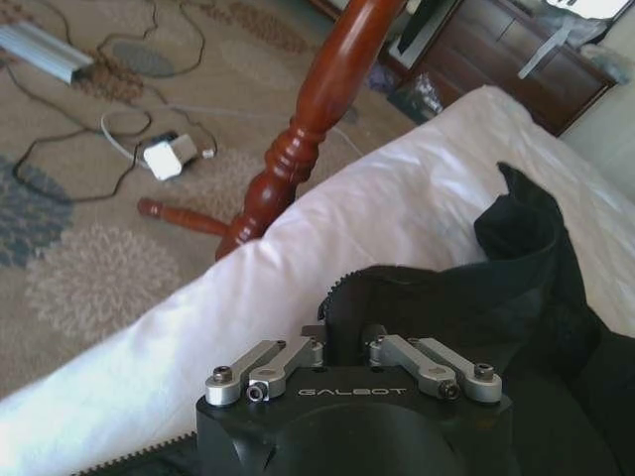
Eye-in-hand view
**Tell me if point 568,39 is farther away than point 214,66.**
yes

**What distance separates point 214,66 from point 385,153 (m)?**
1.52

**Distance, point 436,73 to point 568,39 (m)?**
0.84

